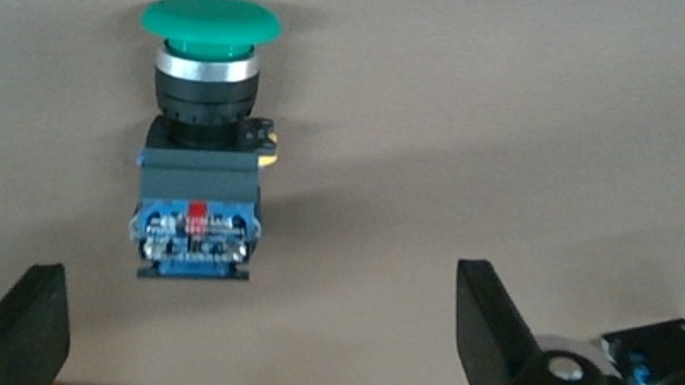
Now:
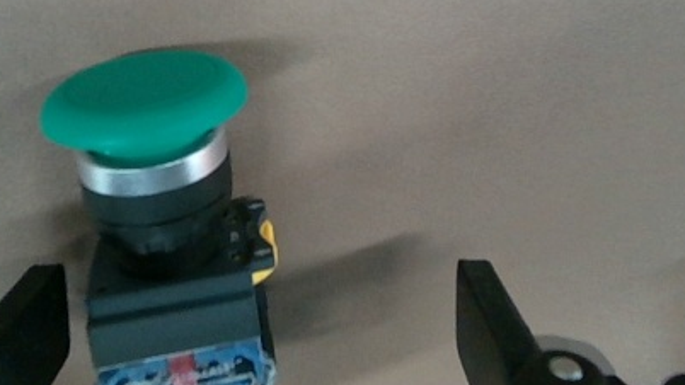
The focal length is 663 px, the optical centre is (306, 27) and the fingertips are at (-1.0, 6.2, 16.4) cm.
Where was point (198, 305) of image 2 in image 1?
[218, 169]
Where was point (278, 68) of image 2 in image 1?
[303, 29]
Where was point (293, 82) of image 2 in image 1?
[312, 42]
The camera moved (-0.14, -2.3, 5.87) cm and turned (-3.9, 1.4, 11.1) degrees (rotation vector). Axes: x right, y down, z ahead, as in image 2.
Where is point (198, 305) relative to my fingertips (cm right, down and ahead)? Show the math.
Same point in image 1: (218, 169)
Lens distortion: small
Without the rotation = (218, 169) rotated by (3.9, -1.4, -11.1) degrees = (227, 139)
Shift in y = 139 - 305 = -166 px
Pixels from centre = 139 - 27 = 112 px
Depth = (focal length * move down - pixels from centre * move ahead) / shift = (663 * (-2.3) - 112 * 5.87) / (-166) = (-1524.9 - 657.44) / (-166) = -2182.34 / (-166) = 13.1 cm
Right of the camera = (x - centre x) * depth / focal length = (198 - 306) * 13.1 / 663 = -2.1 cm
Down from the camera = (y - centre y) * depth / focal length = (305 - 27) * 13.1 / 663 = 5.5 cm
Offset = (right, down, depth) - fingertips = (-2.1, 5.5, 13.1) - (-1.0, 6.2, 16.4) = (-1.1, -0.7, -3.3) cm
If I closed now, would that point be between the fingertips? maybe
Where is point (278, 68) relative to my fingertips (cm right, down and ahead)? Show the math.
Same point in image 1: (303, 29)
Lens distortion: small
Without the rotation = (303, 29) rotated by (3.9, -1.4, -11.1) degrees = (283, -14)
Shift in y = -14 - 68 = -82 px
Pixels from centre = -14 - 27 = -41 px
Depth = (focal length * move down - pixels from centre * move ahead) / shift = (663 * (-2.3) - (-41) * 5.87) / (-82) = (-1524.9 - (-240.67)) / (-82) = -1284.23 / (-82) = 15.7 cm
Right of the camera = (x - centre x) * depth / focal length = (278 - 306) * 15.7 / 663 = -0.7 cm
Down from the camera = (y - centre y) * depth / focal length = (68 - 27) * 15.7 / 663 = 1.0 cm
Offset = (right, down, depth) - fingertips = (-0.7, 1.0, 15.7) - (-1.0, 6.2, 16.4) = (0.3, -5.2, -0.7) cm
If I closed now, would that point be between the fingertips? no
